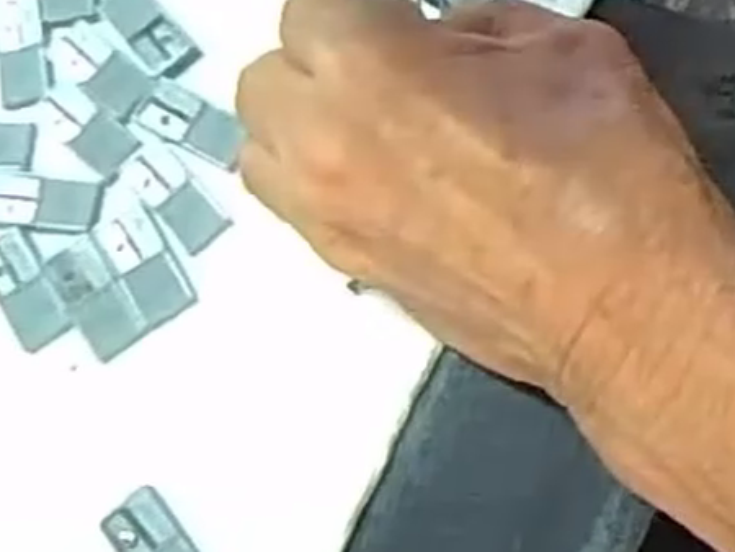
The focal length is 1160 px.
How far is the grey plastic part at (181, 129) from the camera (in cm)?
27.5
